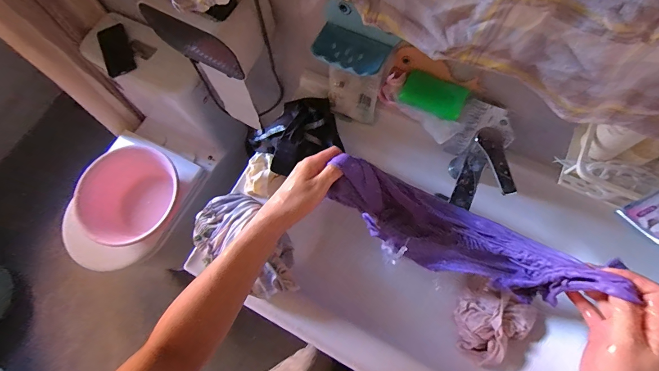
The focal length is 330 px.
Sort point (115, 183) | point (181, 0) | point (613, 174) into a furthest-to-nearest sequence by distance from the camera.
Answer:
point (115, 183) > point (613, 174) > point (181, 0)

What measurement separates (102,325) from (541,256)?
6.292ft

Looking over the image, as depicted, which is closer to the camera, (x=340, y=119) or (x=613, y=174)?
(x=613, y=174)

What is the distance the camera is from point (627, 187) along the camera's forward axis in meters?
0.478

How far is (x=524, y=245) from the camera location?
1.308ft

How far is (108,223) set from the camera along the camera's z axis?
3.591 ft

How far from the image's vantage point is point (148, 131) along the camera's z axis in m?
1.280

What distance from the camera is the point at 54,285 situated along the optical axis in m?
1.574

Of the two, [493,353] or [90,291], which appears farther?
[90,291]

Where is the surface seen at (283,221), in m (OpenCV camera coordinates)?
(-0.056, 0.044, 0.406)

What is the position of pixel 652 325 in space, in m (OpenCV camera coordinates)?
(0.297, 0.128, 0.305)

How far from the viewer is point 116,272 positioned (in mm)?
1644

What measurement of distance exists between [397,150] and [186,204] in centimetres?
78.4

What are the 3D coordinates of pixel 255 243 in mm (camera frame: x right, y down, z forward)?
(-89, 70, 403)

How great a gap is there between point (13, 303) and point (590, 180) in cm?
213.8

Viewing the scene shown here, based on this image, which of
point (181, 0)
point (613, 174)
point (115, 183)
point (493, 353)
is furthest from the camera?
point (115, 183)

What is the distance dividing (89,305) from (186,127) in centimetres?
107.5

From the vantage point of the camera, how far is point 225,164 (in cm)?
124.5

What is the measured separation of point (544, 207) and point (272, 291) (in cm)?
52.7

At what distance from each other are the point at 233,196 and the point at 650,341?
0.615 meters

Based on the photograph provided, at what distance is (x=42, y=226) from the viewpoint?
5.203 feet

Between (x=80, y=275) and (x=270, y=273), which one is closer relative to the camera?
(x=270, y=273)

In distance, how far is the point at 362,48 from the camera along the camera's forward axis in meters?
0.580
